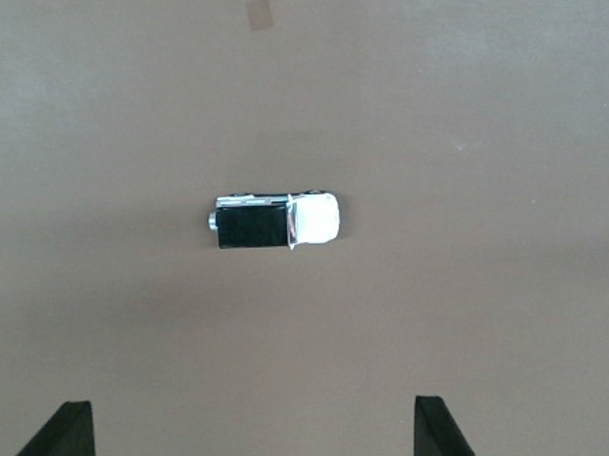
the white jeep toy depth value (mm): 548
